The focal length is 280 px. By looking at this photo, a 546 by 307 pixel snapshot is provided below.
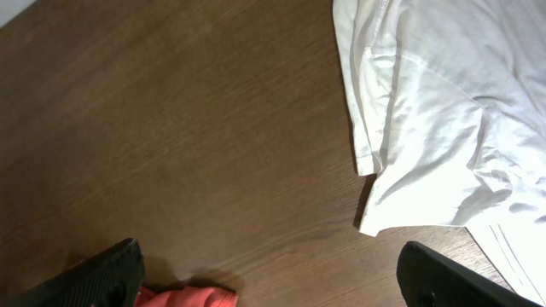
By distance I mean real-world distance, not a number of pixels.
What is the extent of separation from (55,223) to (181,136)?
0.221 metres

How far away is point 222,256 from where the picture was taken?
345 millimetres

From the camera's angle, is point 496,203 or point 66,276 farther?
point 496,203

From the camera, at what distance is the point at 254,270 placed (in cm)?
34.2

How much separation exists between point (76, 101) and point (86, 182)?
0.341ft

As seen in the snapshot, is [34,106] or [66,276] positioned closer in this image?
[66,276]

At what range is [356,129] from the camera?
30.5cm

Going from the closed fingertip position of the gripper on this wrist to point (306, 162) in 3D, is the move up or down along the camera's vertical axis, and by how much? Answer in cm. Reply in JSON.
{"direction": "up", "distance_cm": 2.3}

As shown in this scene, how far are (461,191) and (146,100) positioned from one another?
1.227 ft

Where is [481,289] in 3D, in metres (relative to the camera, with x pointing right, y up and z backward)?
(0.047, -0.031, -0.062)

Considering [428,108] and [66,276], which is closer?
[66,276]

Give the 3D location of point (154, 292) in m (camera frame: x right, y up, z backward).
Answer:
(-0.153, -0.186, -0.364)

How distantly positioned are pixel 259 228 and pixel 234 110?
0.145 m

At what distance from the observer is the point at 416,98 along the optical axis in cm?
29.0

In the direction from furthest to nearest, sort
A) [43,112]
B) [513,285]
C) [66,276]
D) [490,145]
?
[43,112], [513,285], [490,145], [66,276]

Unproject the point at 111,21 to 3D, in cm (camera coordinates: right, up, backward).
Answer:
(-19.3, 15.8, -33.2)

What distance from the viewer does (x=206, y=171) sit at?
0.337m

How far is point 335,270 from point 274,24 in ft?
0.966

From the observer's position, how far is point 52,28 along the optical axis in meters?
0.343

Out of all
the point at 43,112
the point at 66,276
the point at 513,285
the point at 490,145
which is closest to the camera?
the point at 66,276

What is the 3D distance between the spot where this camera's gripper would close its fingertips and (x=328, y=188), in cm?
23.5

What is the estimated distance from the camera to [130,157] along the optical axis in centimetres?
34.7

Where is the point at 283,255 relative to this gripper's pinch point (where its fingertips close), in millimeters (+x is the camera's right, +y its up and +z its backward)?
(16, -90, -240)

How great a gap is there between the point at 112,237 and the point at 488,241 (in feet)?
1.490

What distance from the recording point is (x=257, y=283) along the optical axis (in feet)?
1.126

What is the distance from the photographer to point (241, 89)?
0.321 metres

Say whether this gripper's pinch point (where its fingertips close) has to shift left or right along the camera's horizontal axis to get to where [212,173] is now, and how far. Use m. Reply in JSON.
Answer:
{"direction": "left", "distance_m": 0.070}
